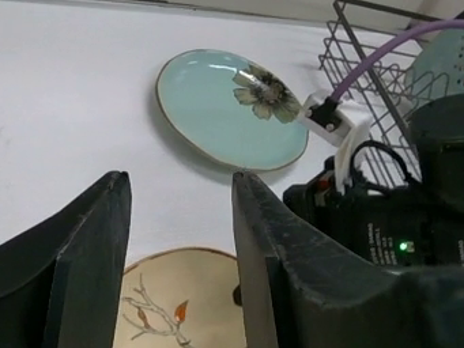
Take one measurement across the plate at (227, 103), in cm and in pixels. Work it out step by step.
True span ≈ 19.5 cm
Edges: (169, 62), (296, 157)
Span in the image = √((296 − 169)² + (157 − 62)²) = 159 px
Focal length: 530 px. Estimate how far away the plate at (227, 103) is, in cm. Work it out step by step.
Depth = focal length × true span / span in the image = 530 × 19.5 / 159 = 65.0 cm
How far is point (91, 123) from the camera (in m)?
0.577
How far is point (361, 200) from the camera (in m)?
0.373
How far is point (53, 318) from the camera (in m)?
0.076
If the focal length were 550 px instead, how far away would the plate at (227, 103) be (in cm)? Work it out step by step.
Depth = focal length × true span / span in the image = 550 × 19.5 / 159 = 67.5 cm
